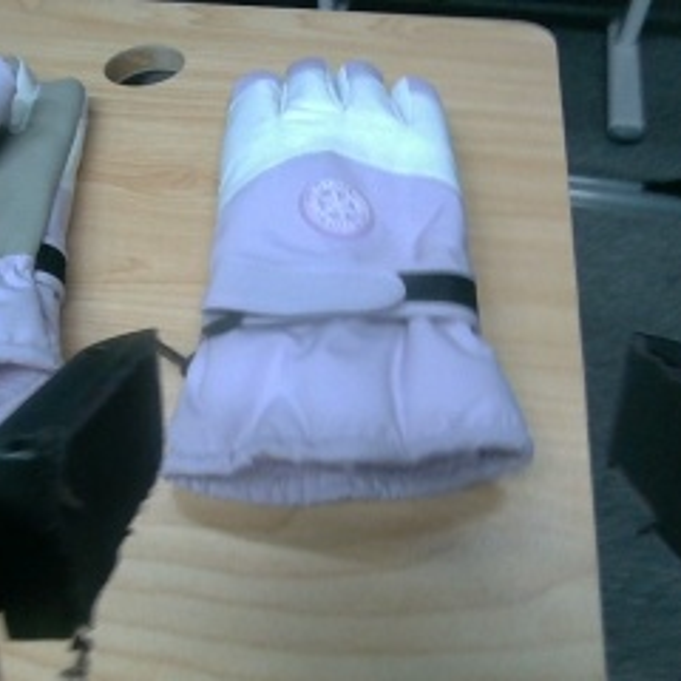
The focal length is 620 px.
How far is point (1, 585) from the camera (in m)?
0.07
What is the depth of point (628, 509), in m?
0.82
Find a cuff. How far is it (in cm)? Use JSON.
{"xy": [350, 458], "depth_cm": 18.0}
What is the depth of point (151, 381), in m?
0.09
